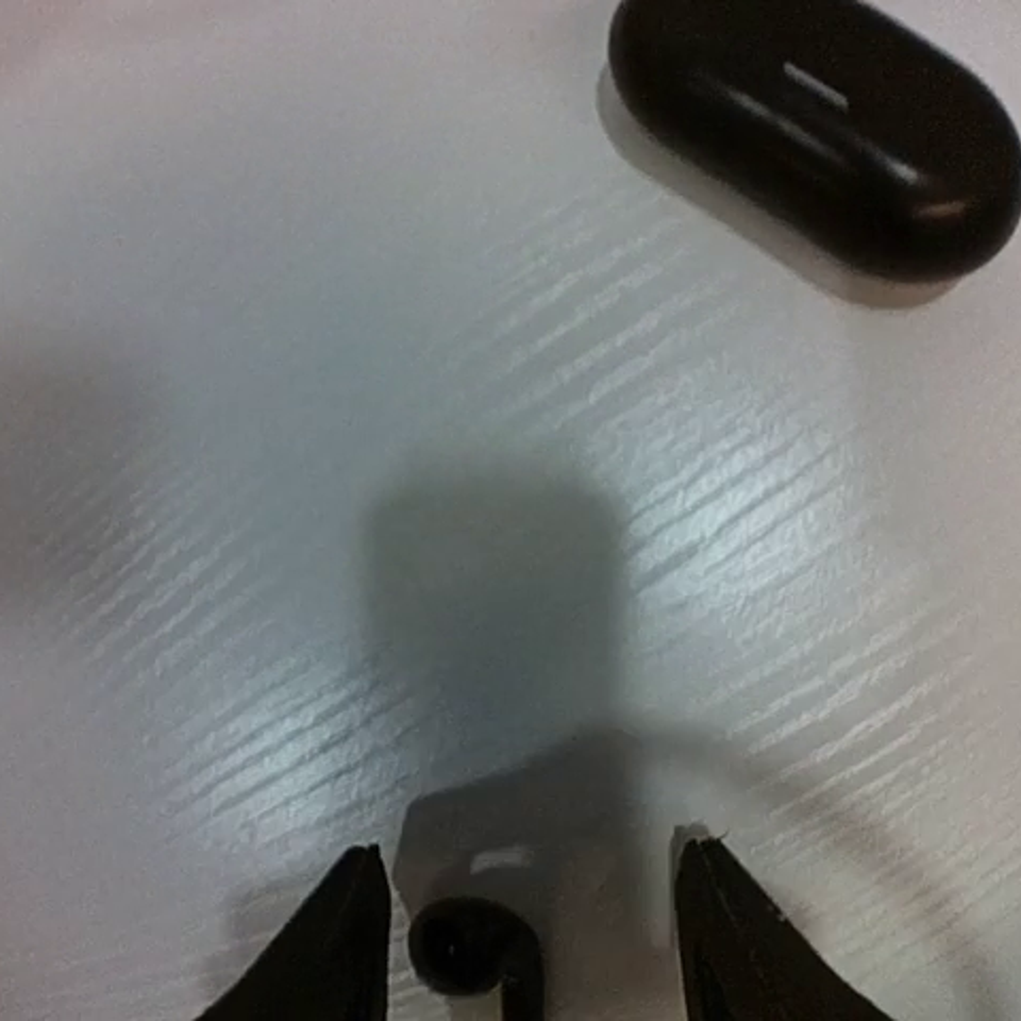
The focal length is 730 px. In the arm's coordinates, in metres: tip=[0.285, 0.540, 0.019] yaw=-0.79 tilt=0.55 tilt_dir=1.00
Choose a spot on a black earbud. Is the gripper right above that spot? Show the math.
Black earbud: at (471, 947)
Spot straight below the gripper: (536, 871)
Offset right in the image ≈ -0.008 m
Offset up in the image ≈ -0.009 m
Image right, in the arm's axes = (cos(yaw), sin(yaw)) = (cos(-0.79), sin(-0.79)) = (0.704, -0.710)
Image up, in the arm's axes = (-sin(yaw), cos(yaw)) = (0.710, 0.704)
Move = offset right · image right + offset up · image up = -0.008 · (0.704, -0.710) + (-0.009) · (0.710, 0.704) = (-0.012, -0.001) m
Target = tip + move = (0.285, 0.540) + (-0.012, -0.001) = (0.273, 0.539) m
Distance to move = √((-0.012)² + (-0.001)²) = 0.012 m
Lined up (within 0.02 m)? 0.012 < 0.02, so yes
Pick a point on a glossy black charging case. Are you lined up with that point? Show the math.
Glossy black charging case: at (815, 105)
Spot straight below the gripper: (536, 871)
Offset right in the image ≈ 0.043 m
Offset up in the image ≈ 0.104 m
Image right, in the arm's axes = (cos(yaw), sin(yaw)) = (cos(-0.79), sin(-0.79)) = (0.704, -0.710)
Image up, in the arm's axes = (-sin(yaw), cos(yaw)) = (0.710, 0.704)
Move = offset right · image right + offset up · image up = 0.043 · (0.704, -0.710) + 0.104 · (0.710, 0.704) = (0.104, 0.043) m
Target = tip + move = (0.285, 0.540) + (0.104, 0.043) = (0.389, 0.583) m
Distance to move = √(0.104² + 0.043²) = 0.113 m
Lined up (within 0.02 m)? 0.113 ≥ 0.02, so no
